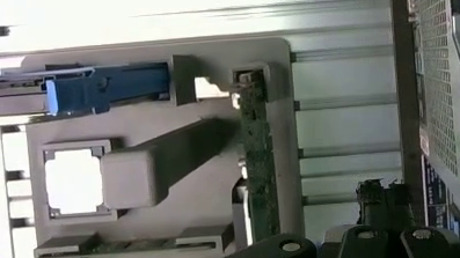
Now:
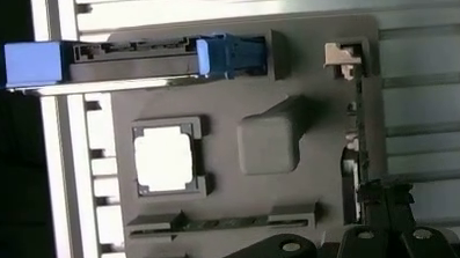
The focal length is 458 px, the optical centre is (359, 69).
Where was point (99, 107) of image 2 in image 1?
[17, 129]
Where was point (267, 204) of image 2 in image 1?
[180, 225]
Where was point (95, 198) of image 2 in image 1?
[11, 220]
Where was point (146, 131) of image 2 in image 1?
[57, 154]
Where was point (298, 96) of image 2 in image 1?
[210, 119]
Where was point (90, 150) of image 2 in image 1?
[7, 172]
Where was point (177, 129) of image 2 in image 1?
[88, 151]
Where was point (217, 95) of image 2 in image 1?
[130, 118]
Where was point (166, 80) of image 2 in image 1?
[23, 118]
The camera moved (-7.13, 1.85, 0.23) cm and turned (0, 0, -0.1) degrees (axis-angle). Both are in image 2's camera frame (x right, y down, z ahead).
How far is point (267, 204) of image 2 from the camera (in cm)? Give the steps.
Match in image 1: (180, 225)
Lens distortion: small
With the camera's turn undone = (180, 225) rotated by (0, 0, 0.1) degrees = (180, 225)
Shift in x = 180 - 267 = -87 px
Pixels from centre = 180 - 359 = -179 px
Depth = (focal length * move right - pixels from centre * move ahead) / shift = (458 * (-7.13) - (-179) * 0.23) / (-87) = (-3265.54 - (-41.17)) / (-87) = -3224.37 / (-87) = 37.1 cm
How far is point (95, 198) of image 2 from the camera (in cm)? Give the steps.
Match in image 1: (11, 220)
Lens distortion: too large to triangulate
Depth ~ 37.6 cm
